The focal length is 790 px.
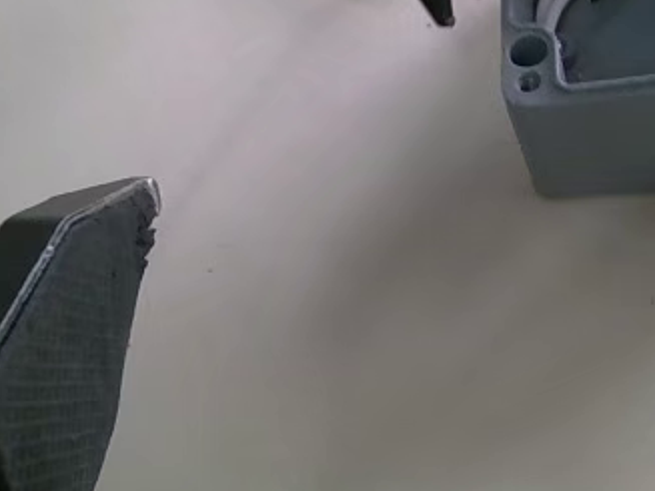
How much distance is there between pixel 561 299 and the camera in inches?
6.34

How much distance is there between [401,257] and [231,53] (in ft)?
0.30

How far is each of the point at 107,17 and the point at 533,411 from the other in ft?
0.62

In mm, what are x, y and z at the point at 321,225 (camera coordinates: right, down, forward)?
(-1, -5, 192)

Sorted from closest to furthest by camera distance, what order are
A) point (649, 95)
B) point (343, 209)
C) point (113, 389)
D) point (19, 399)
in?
point (19, 399) → point (113, 389) → point (649, 95) → point (343, 209)

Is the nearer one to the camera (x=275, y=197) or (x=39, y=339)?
(x=39, y=339)

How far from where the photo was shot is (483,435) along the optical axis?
0.16 meters

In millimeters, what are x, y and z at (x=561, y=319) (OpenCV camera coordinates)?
(48, 15, 159)

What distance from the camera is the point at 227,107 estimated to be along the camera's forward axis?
0.729 feet

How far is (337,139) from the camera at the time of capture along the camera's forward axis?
0.20m

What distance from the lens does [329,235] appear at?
19.0cm

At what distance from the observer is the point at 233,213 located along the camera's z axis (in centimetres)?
20.5

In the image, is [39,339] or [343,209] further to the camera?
[343,209]

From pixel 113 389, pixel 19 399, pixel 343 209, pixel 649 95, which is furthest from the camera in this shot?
pixel 343 209

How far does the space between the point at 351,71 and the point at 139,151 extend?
6.7 cm

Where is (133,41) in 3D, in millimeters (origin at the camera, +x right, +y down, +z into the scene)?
(-63, -66, 249)

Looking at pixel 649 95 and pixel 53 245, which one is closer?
pixel 53 245

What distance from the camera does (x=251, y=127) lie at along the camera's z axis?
215 mm

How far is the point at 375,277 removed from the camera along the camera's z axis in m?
0.18

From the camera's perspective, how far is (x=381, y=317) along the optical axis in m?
0.17

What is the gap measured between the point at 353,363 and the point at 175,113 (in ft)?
0.33

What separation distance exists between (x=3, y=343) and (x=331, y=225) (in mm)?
129
